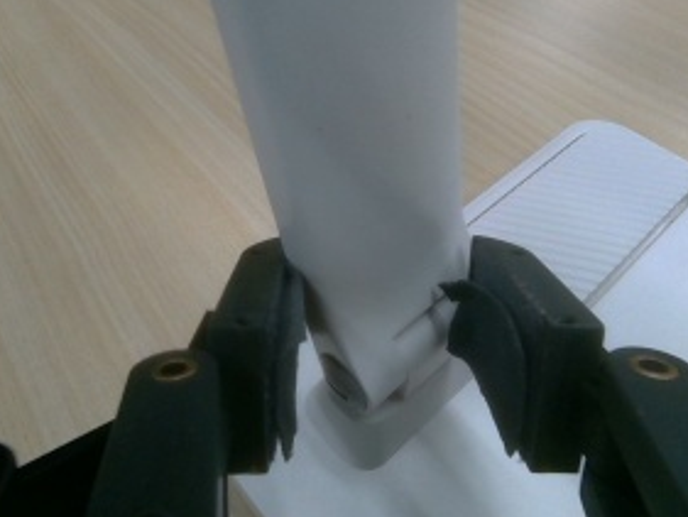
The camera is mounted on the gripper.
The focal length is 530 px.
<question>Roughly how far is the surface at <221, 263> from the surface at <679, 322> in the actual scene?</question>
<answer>132 mm</answer>
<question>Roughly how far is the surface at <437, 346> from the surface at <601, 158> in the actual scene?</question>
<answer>114 mm</answer>
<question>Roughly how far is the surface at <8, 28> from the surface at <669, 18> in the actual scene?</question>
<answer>342 mm</answer>
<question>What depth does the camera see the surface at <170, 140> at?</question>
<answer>210 mm</answer>
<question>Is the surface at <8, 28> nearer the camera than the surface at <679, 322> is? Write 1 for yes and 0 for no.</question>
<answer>0</answer>
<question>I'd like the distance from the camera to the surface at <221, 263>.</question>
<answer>172 mm</answer>
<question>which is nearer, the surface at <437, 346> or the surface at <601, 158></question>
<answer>the surface at <437, 346></answer>
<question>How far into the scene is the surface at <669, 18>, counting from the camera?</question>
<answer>274 mm</answer>
